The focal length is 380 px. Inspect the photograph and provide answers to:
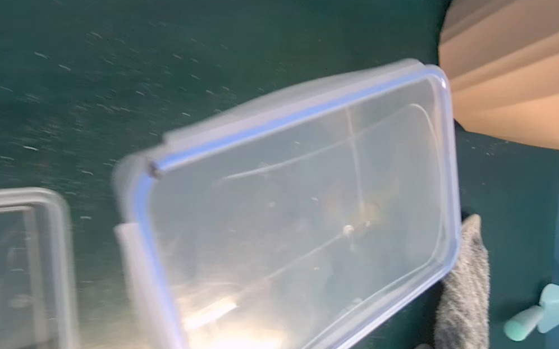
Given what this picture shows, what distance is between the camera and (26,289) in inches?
8.52

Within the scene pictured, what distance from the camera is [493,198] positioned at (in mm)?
495

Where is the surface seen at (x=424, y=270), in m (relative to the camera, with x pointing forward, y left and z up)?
(0.299, -0.110, -0.068)

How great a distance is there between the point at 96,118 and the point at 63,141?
23 mm

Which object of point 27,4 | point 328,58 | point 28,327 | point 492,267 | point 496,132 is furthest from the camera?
point 492,267

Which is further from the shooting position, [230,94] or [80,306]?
[230,94]

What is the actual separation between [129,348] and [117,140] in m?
0.133

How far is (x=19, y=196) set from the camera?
20.8 cm

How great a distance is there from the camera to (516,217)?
537mm

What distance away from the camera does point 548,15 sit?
311 millimetres

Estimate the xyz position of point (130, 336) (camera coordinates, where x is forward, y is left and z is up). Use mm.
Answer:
(256, 102, -103)

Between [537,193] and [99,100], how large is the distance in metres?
0.589

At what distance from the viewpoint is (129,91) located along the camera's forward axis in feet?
0.765

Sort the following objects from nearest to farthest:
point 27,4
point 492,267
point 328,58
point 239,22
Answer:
point 27,4 < point 239,22 < point 328,58 < point 492,267

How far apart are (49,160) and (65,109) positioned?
0.030 metres

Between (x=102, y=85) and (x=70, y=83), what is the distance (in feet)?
0.058

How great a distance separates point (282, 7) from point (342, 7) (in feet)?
0.201

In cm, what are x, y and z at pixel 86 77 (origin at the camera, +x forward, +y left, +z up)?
(21.8, 11.7, 5.5)

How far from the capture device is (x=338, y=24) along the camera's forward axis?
1.044 feet

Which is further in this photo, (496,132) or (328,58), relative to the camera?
(496,132)

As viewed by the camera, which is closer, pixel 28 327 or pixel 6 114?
pixel 6 114

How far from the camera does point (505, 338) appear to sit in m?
0.565

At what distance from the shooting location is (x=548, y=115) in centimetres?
32.2
